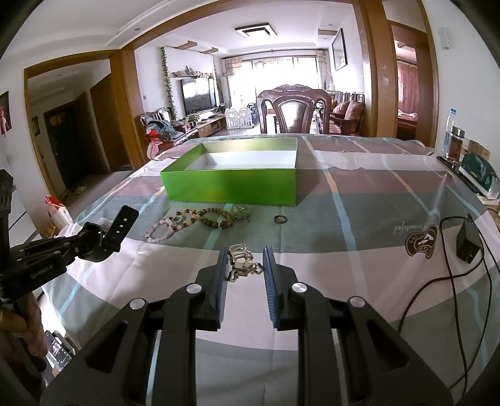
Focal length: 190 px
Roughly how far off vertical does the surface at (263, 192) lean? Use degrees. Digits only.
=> 0
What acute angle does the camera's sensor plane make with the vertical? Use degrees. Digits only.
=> 33
